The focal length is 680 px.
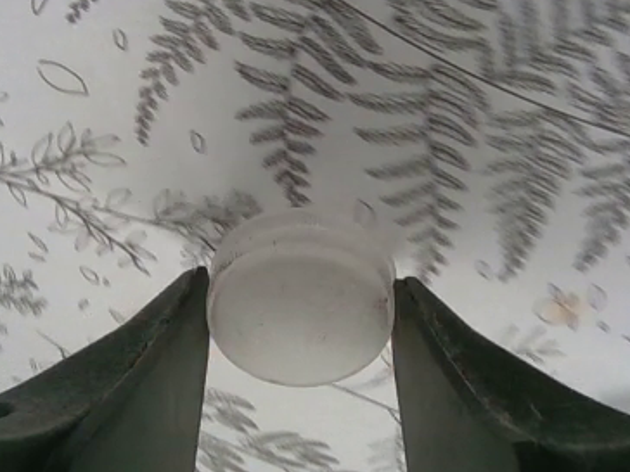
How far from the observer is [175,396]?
0.357 feet

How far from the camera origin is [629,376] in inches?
7.10

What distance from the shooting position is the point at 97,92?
13.6 cm

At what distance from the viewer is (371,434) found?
19.5 cm

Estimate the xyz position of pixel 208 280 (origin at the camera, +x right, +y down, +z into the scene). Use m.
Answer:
(-0.022, 0.009, 0.141)

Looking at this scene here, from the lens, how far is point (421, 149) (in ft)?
0.469

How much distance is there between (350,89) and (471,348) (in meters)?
0.060

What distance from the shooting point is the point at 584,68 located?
0.132m

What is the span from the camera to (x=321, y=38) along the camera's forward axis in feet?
0.424

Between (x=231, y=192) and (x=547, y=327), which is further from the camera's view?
(x=547, y=327)

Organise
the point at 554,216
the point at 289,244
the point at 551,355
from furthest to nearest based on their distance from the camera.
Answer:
the point at 551,355
the point at 554,216
the point at 289,244

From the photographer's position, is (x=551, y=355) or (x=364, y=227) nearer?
(x=364, y=227)

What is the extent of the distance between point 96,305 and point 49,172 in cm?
3.8

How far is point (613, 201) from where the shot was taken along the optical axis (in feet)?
0.490

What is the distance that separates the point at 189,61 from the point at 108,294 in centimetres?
6.5

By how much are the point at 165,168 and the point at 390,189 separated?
0.161ft

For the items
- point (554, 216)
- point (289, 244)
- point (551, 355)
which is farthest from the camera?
point (551, 355)

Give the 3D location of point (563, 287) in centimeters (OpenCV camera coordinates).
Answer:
(5.9, 1.2, 16.4)

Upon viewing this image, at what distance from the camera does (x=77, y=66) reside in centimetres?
13.3

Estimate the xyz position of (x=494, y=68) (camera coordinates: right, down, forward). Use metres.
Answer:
(0.035, -0.033, 0.132)

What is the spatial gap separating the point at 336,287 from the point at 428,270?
1.37 inches

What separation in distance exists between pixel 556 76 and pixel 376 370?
0.287 ft

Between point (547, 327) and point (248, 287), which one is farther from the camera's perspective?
point (547, 327)
